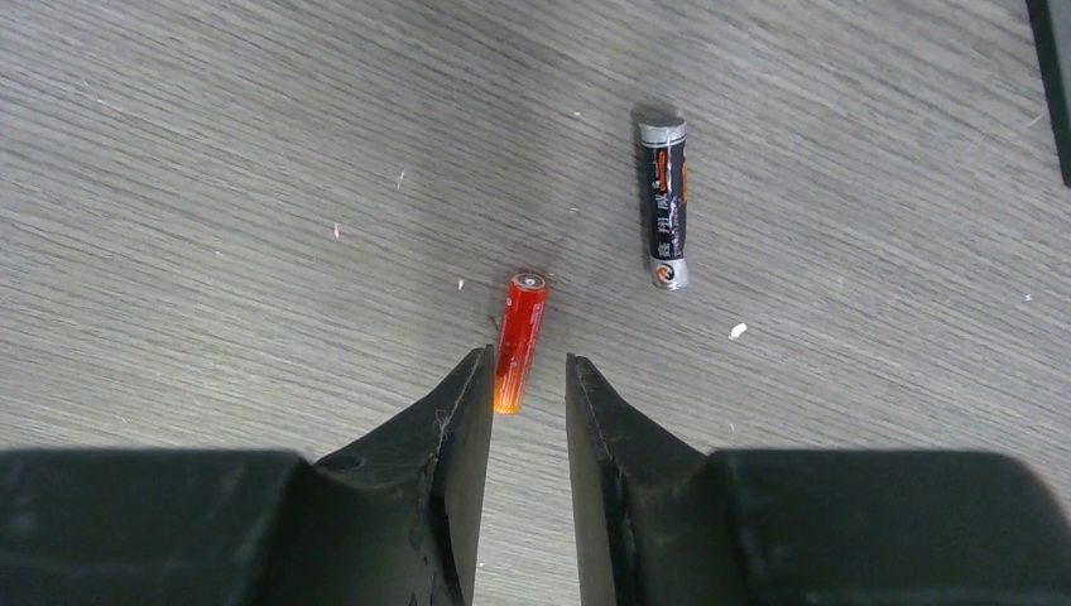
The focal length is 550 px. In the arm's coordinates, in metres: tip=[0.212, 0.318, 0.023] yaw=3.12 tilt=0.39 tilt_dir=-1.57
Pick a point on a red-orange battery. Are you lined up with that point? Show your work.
Red-orange battery: pixel (526, 296)
Where the gripper would land: (527, 356)
Offset right in the image: about 0.000 m
Offset up in the image: about 0.019 m
Image right, in the arm's axes = (cos(yaw), sin(yaw)) = (cos(3.12), sin(3.12)) = (-1.000, 0.022)
Image up, in the arm's axes = (-sin(yaw), cos(yaw)) = (-0.022, -1.000)
Move = offset right * image right + offset up * image up = 0.000 * (-1.000, 0.022) + 0.019 * (-0.022, -1.000) = (0.000, -0.019) m
New position = tip + move = (0.212, 0.318) + (0.000, -0.019) = (0.212, 0.299) m
Distance to move = sqrt(0.000^2 + (-0.019)^2) = 0.019 m
Lined up (within 0.02 m)? 0.019 < 0.02, so yes
